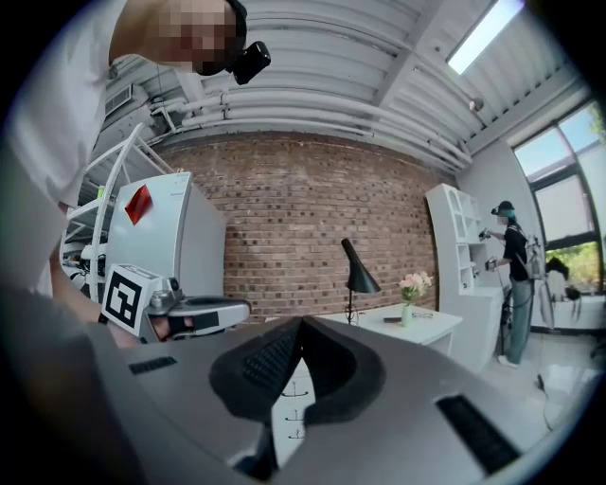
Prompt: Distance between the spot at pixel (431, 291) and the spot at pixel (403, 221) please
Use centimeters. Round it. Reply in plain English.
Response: The distance separating the spot at pixel (431, 291) and the spot at pixel (403, 221) is roughly 84cm.

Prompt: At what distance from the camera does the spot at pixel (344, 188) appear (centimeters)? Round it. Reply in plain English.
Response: In this image, the depth of the spot at pixel (344, 188) is roughly 128cm.

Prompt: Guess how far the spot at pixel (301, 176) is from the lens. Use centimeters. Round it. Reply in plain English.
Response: Relative to the camera, the spot at pixel (301, 176) sits at a depth of 124cm.

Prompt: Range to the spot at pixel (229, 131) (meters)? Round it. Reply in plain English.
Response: The spot at pixel (229, 131) is at a depth of 1.25m.

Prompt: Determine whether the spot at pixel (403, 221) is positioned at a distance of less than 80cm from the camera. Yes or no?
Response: No

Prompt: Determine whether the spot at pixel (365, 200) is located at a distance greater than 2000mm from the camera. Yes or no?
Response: No

